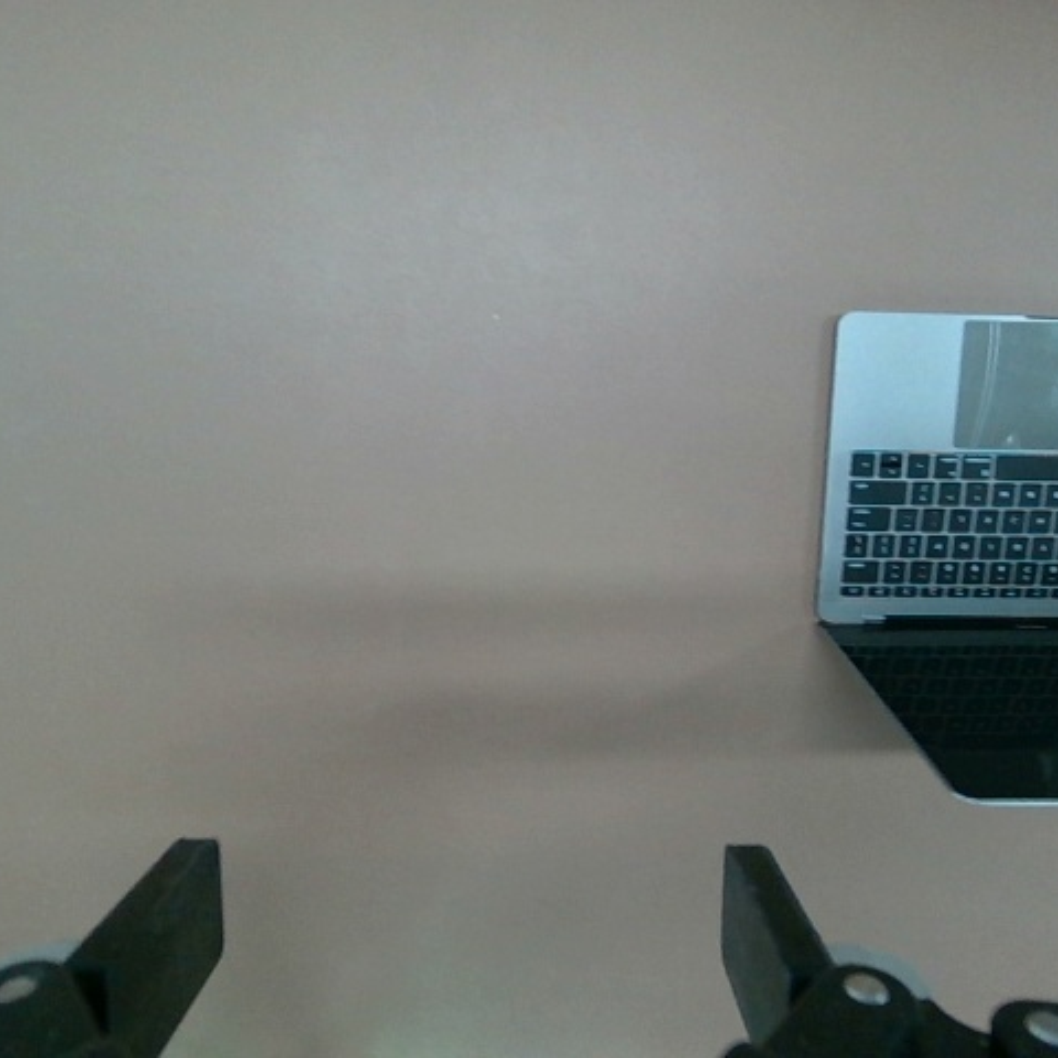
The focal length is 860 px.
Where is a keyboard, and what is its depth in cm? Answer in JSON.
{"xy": [942, 523], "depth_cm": 58.0}
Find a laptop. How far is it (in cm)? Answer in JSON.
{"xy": [1023, 527], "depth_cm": 58.3}
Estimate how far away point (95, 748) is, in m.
0.594
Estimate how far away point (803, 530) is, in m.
0.584
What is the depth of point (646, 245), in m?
0.549
